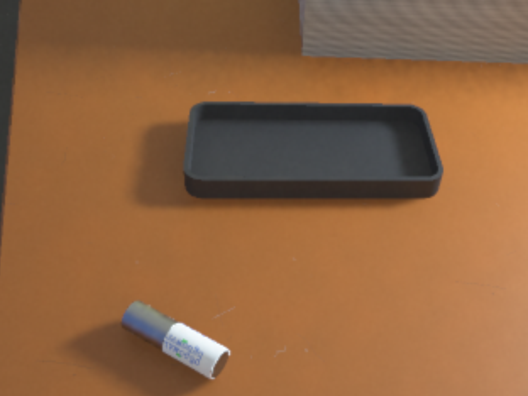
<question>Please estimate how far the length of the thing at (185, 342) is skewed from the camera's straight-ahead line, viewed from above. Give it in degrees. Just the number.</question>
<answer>59</answer>
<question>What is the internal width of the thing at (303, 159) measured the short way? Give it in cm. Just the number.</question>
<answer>6.6</answer>
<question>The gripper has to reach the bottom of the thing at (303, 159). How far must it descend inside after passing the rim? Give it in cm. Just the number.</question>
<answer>1.2</answer>
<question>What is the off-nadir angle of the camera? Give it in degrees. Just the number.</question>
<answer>45</answer>
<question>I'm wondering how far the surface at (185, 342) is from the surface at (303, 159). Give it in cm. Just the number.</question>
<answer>14.6</answer>
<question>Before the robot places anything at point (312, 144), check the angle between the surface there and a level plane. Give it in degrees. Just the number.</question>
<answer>0</answer>
